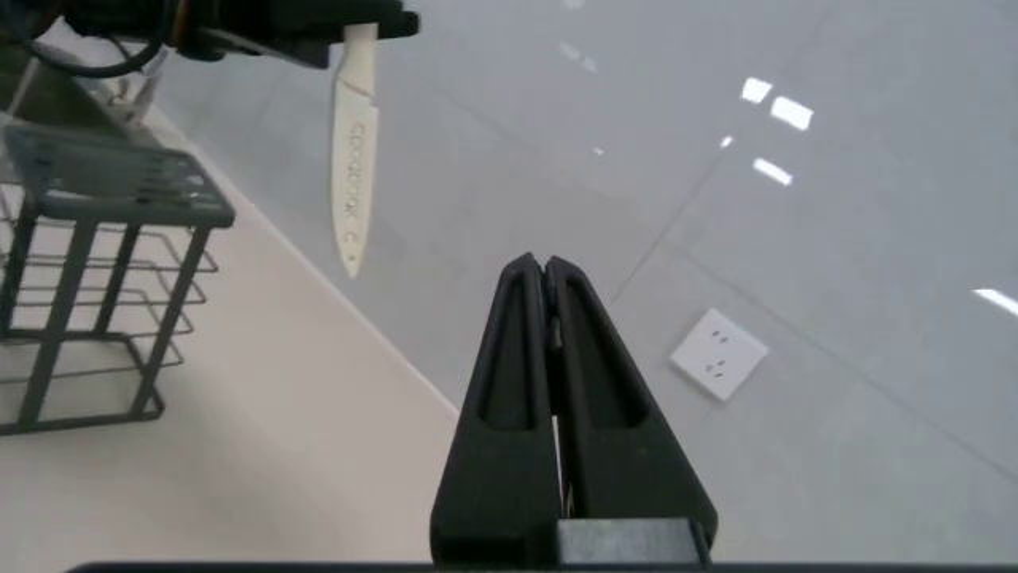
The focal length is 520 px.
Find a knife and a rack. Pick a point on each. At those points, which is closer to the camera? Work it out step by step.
Knife: pixel (353, 144), depth ≈ 29.7 cm
Rack: pixel (118, 167), depth ≈ 36.6 cm
Compare the depths: 29.7 < 36.6
Closer: knife
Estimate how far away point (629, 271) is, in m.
0.68
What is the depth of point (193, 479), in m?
0.41
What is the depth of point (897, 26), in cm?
53.4
